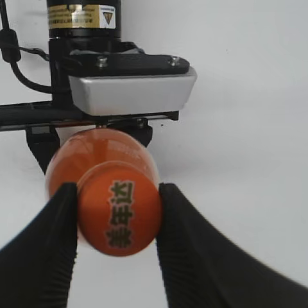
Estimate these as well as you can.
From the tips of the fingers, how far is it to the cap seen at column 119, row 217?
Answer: 17 mm
